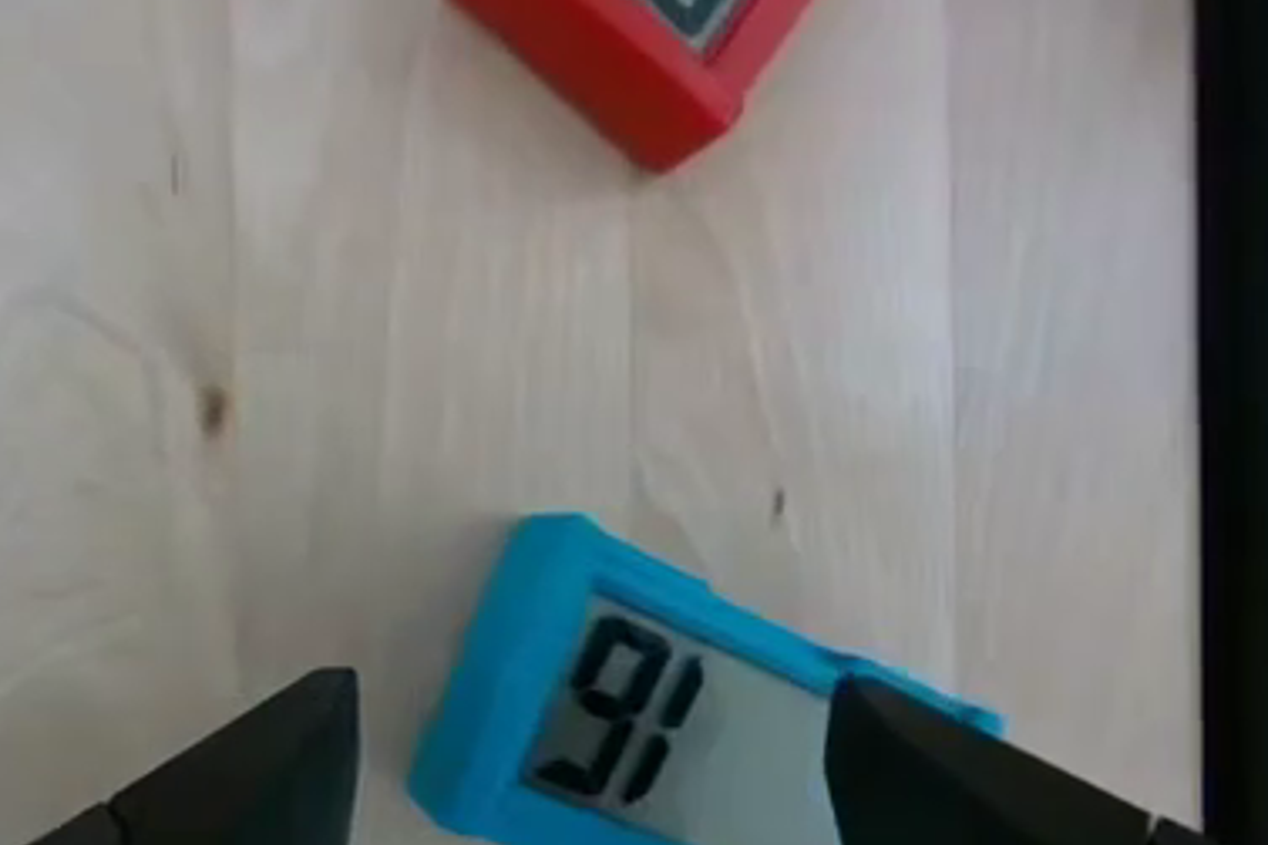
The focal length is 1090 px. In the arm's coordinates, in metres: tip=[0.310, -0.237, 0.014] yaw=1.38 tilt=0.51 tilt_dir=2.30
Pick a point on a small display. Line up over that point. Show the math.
Small display: at (684, 735)
Going straight down, the gripper lands at: (558, 710)
Offset right in the image: about 0.017 m
Offset up in the image: about -0.003 m
Image right, in the arm's axes = (cos(yaw), sin(yaw)) = (cos(1.38), sin(1.38)) = (0.190, 0.982)
Image up, in the arm's axes = (-sin(yaw), cos(yaw)) = (-0.982, 0.190)
Move = offset right * image right + offset up * image up = 0.017 * (0.190, 0.982) + (-0.003) * (-0.982, 0.190) = (0.006, 0.016) m
New position = tip + move = (0.310, -0.237) + (0.006, 0.016) = (0.316, -0.221) m
Length of the move = sqrt(0.006^2 + 0.016^2) = 0.017 m
Lined up to begin with (within 0.02 m)? 0.017 < 0.02, so yes
